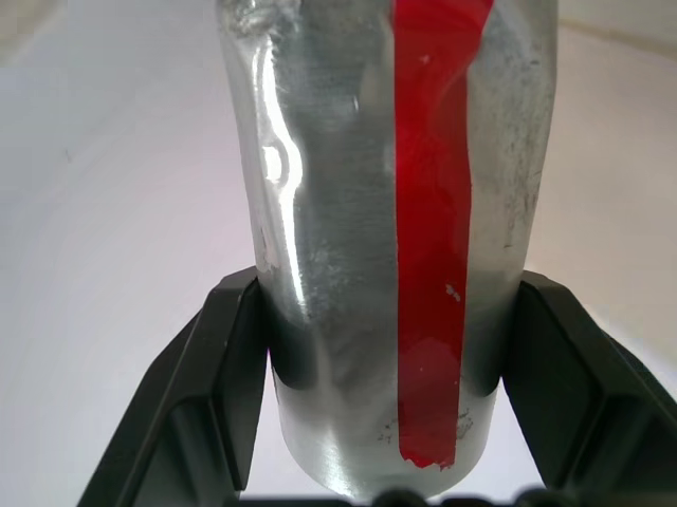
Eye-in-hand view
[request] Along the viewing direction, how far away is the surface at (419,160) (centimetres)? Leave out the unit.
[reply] 5.9
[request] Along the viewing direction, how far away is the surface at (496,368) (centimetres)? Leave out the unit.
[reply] 8.1
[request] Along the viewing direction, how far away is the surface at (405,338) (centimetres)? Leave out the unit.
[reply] 6.9
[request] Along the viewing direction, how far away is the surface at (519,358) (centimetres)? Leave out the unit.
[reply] 7.9
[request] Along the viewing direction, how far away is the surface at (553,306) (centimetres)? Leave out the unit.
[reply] 7.1
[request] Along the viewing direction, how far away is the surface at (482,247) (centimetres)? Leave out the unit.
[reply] 6.6
